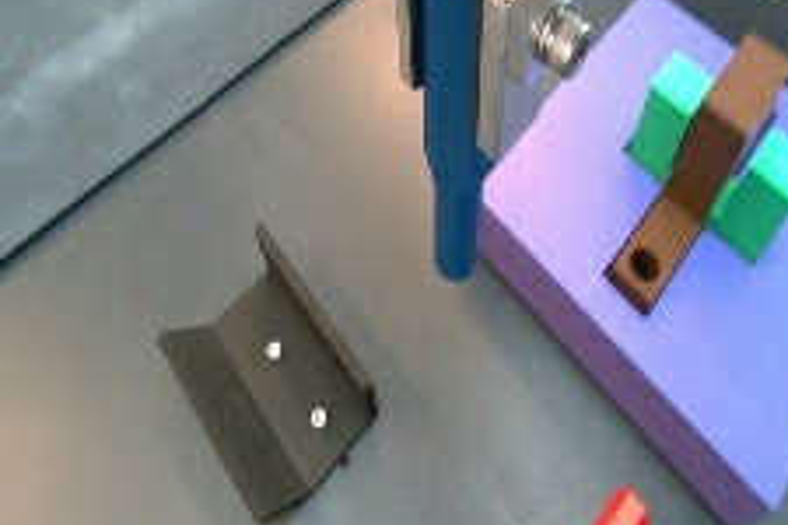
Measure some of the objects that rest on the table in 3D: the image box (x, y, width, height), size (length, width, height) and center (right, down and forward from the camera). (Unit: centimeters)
black metal bracket: [158, 224, 220, 298], [11.8, 8.5, 4.7], [-8.2, 4.6, 37.3] cm

